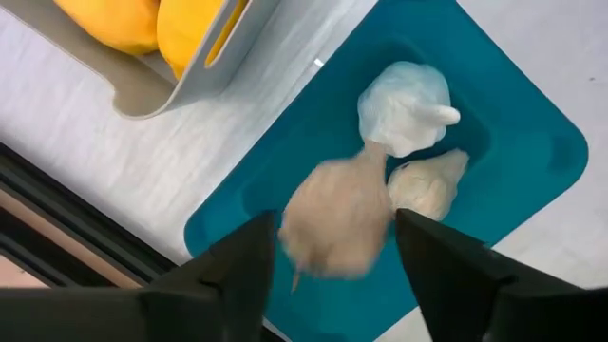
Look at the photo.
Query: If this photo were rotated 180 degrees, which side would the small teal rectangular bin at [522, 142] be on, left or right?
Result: left
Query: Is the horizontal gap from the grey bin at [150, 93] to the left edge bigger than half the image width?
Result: no
